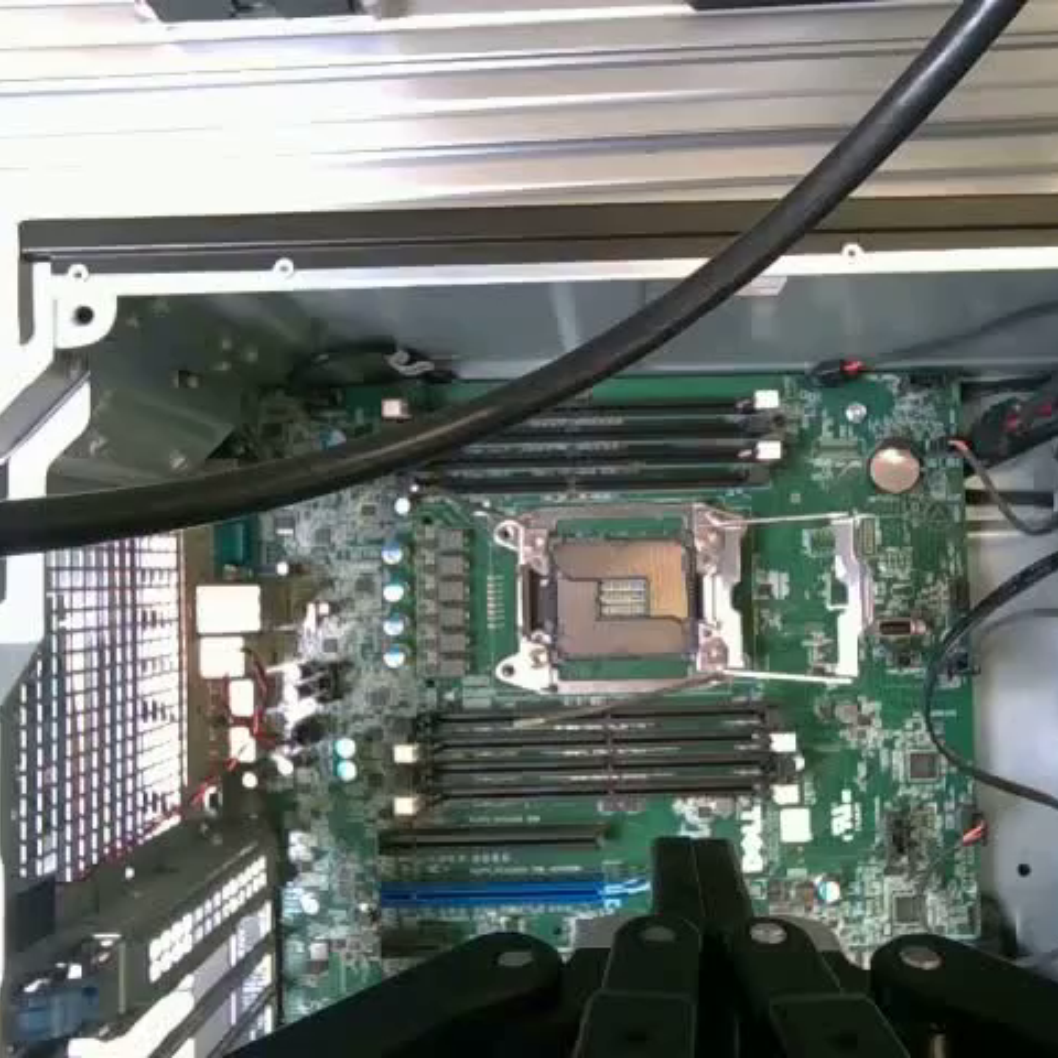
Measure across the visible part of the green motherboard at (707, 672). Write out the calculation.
Real size ≈ 24.9 cm
Opposite edges: (325, 711), (928, 650)
Size in pixels = √((928 - 325)² + (711 - 650)²) = 606 px
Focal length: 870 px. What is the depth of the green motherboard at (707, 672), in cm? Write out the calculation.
Distance from the camera = focal length · real size / size in pixels = 870 · 24.9 / 606 = 35.7 cm
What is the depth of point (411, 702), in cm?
35.6
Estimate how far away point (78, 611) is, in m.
0.26
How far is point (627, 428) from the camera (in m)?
0.36
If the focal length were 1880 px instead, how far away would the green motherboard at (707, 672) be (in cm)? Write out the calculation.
Distance from the camera = focal length · real size / size in pixels = 1880 · 24.9 / 606 = 77.2 cm
